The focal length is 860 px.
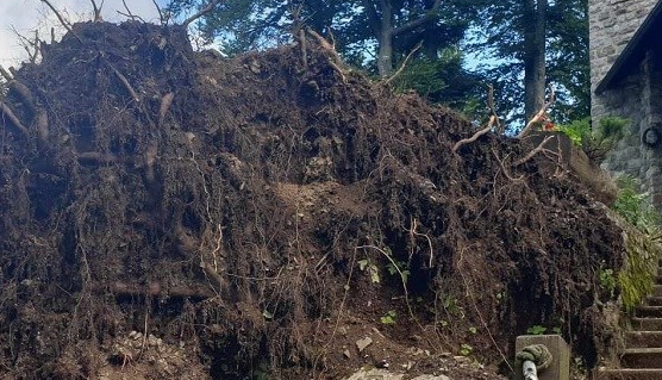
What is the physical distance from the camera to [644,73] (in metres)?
17.3

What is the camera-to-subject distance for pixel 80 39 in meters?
6.23

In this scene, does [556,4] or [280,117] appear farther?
[556,4]

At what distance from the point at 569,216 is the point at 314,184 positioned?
7.43ft

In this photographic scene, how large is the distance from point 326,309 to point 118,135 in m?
1.94

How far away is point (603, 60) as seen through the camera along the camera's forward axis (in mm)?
20330

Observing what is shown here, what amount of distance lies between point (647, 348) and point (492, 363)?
1811 millimetres

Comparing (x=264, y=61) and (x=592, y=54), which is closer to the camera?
(x=264, y=61)

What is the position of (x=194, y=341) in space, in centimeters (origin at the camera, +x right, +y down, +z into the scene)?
(-93, 103, 578)

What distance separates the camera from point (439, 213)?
22.8ft

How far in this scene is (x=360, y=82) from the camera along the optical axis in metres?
7.45

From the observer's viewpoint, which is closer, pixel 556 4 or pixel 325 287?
pixel 325 287

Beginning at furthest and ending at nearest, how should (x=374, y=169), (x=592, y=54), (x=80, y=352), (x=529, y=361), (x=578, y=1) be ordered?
(x=578, y=1)
(x=592, y=54)
(x=374, y=169)
(x=80, y=352)
(x=529, y=361)

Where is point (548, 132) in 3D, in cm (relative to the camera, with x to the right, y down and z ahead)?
(194, -50, 819)

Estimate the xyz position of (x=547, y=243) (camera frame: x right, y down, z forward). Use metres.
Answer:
(1.76, 0.46, 7.36)

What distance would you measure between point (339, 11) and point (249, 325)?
1978cm

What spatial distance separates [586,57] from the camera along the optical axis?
2657cm

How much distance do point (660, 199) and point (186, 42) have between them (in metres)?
12.5

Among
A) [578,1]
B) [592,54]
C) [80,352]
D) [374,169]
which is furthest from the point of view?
[578,1]

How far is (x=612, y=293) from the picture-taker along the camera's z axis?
789 centimetres

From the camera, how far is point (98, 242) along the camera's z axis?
230 inches

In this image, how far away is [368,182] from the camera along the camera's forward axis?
22.8ft

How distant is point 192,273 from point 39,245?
1.08 m
